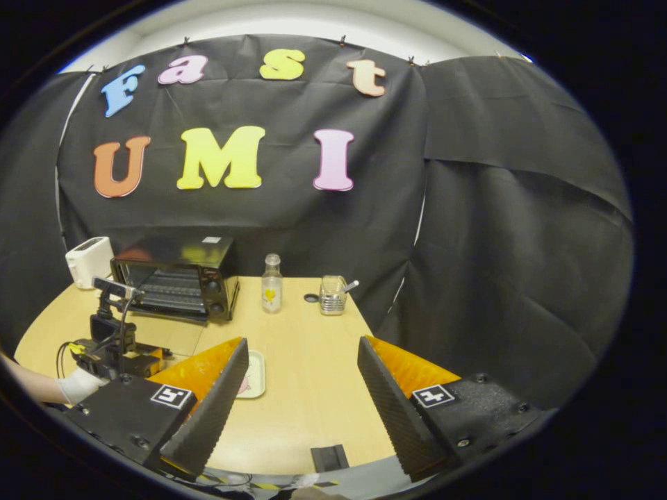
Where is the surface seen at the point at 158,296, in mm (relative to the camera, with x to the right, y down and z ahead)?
(-492, 151, 472)

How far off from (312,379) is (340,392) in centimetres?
6.7

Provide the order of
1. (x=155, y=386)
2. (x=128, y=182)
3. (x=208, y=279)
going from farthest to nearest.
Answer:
(x=128, y=182) → (x=208, y=279) → (x=155, y=386)

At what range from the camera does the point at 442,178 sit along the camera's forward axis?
2.757 feet

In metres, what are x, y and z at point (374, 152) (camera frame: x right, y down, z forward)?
(0.190, -0.478, 0.873)

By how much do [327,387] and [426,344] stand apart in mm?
683

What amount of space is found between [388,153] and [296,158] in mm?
406

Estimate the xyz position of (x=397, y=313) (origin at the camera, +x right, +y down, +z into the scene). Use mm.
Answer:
(347, 376, 1108)

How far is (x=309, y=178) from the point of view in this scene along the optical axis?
838 mm

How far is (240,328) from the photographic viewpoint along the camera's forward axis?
0.50 m

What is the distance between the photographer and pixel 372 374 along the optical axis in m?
0.11

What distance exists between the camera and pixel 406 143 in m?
0.88

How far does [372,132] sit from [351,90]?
26.8 cm

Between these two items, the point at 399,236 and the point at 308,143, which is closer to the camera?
the point at 308,143

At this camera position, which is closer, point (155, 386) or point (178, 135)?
point (155, 386)

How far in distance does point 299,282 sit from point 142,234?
0.72 meters

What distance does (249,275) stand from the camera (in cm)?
88.8

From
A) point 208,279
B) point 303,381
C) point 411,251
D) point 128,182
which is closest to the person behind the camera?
point 303,381

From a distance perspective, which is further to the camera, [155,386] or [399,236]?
[399,236]

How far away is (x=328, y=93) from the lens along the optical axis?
29.10 inches

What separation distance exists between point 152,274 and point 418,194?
1.14 m

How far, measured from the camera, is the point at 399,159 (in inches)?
35.35

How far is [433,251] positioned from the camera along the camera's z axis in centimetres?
91.2
